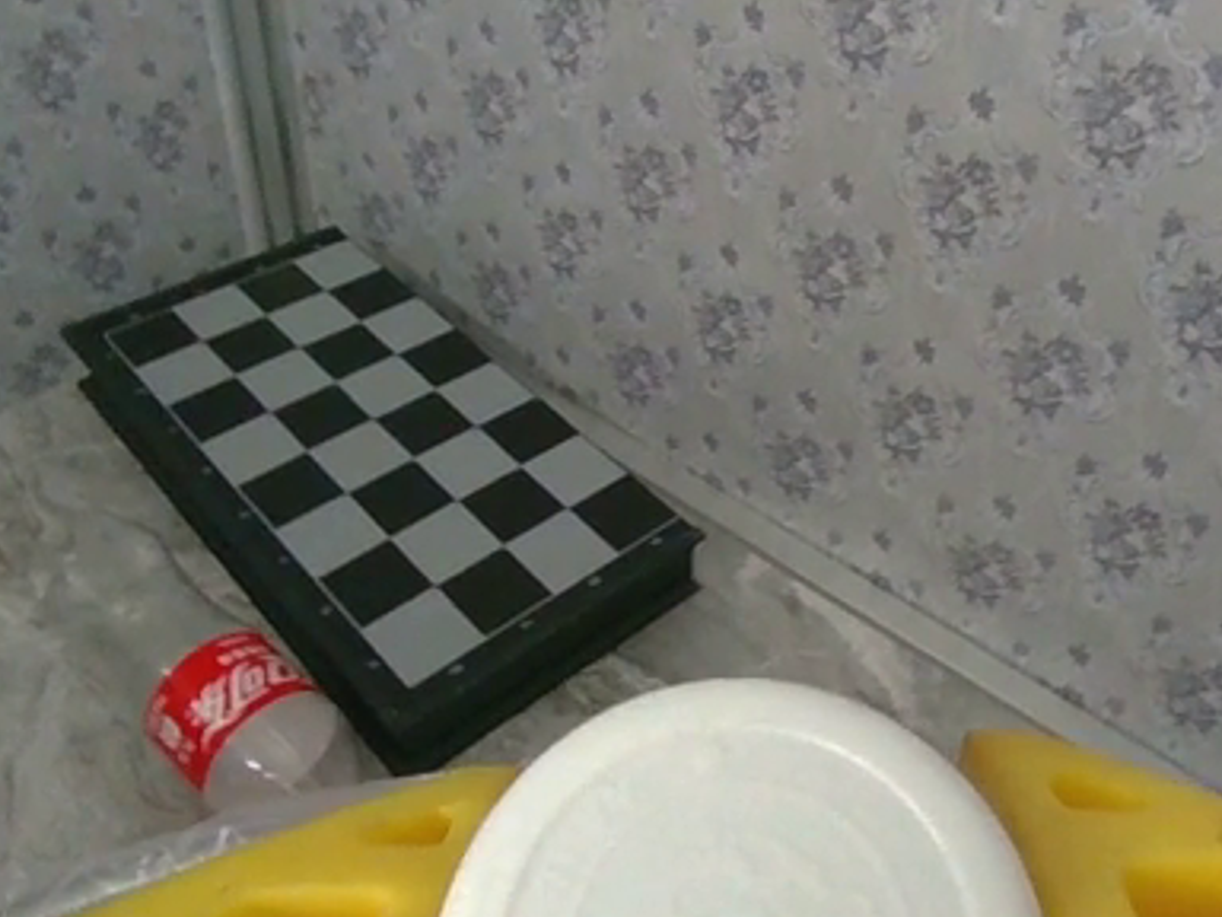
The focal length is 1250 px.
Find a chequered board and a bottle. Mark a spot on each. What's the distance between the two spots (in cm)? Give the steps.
Chequered board: at (447, 552), depth ≈ 60.4 cm
Bottle: at (233, 714), depth ≈ 50.1 cm
Gap across the image ≈ 8.1 cm
Depth gap = 60.4 − 50.1 = 10.3 cm
Total distance = √(gap across the image² + depth gap²) = √(8.1² + 10.3²) = 13.1 cm
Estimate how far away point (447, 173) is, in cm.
75.7
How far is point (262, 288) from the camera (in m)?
0.756
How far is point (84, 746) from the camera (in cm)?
55.3
